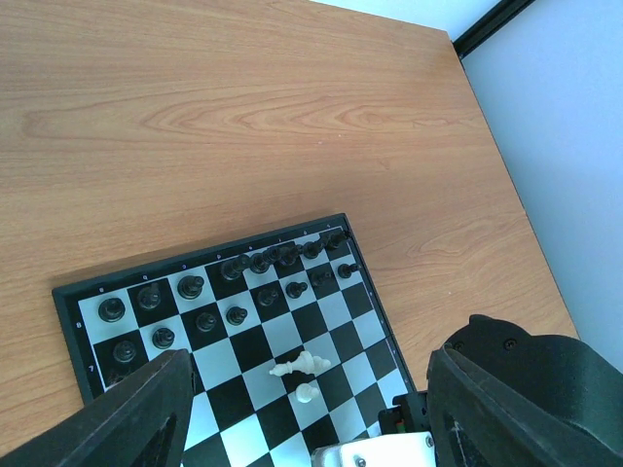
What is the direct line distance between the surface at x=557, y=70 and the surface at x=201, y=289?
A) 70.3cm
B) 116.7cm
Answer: A
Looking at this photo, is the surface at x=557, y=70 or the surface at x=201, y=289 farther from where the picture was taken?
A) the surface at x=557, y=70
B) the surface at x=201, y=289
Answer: A
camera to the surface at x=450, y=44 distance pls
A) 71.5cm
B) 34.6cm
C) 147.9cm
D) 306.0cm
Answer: A
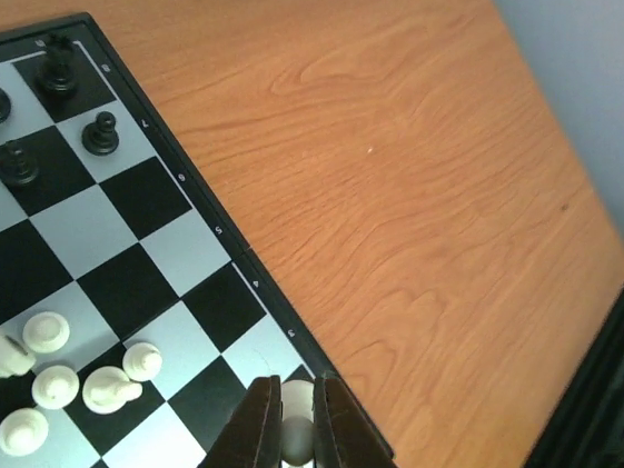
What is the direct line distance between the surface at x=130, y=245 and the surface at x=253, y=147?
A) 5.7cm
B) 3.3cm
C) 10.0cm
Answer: C
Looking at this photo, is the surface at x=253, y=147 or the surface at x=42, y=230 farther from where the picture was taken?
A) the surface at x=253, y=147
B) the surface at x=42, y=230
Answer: A
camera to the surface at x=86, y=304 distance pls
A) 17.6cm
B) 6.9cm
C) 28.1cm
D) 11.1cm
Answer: A
